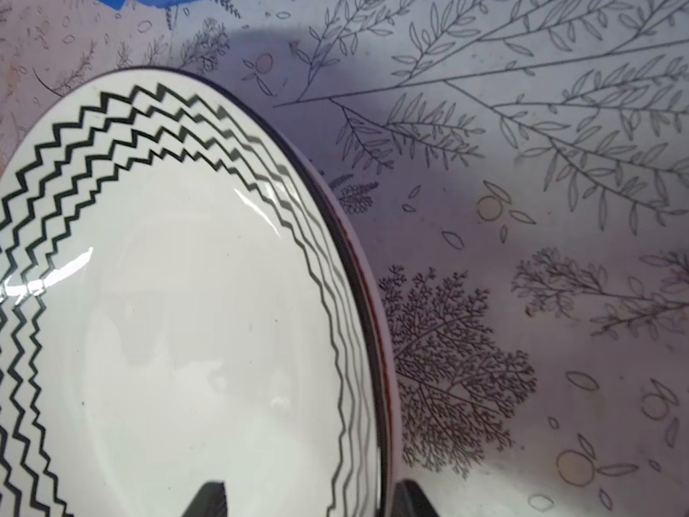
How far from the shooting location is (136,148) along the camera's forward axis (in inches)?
6.69

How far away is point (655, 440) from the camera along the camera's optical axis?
4.87 inches

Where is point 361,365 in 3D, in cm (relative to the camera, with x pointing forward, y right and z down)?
(10.9, 0.4, 2.4)

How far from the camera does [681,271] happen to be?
0.123 m

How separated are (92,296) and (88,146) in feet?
0.217

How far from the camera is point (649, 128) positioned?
12.7cm

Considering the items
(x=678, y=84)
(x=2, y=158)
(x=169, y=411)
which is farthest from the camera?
(x=2, y=158)

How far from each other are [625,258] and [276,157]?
0.319 feet

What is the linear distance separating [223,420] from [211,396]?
10 mm

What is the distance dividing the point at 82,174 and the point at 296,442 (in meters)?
0.134

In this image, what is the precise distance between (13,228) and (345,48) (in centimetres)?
16.1

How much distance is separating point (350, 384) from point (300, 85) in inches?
4.38

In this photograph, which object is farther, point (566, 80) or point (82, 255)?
point (82, 255)

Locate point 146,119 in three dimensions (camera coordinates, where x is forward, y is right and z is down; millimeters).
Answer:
(158, -73, -47)

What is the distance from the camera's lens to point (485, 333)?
14.3 centimetres

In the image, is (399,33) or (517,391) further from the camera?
(399,33)

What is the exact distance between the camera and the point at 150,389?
7.36 inches

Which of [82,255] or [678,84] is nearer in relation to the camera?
[678,84]

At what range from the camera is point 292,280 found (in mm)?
149

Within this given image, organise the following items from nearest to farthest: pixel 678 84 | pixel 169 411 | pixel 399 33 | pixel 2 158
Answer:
pixel 678 84
pixel 399 33
pixel 169 411
pixel 2 158

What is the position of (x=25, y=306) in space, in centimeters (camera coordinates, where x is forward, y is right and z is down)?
(19.9, -14.9, 2.1)

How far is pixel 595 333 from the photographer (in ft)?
0.427

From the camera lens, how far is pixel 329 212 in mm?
111
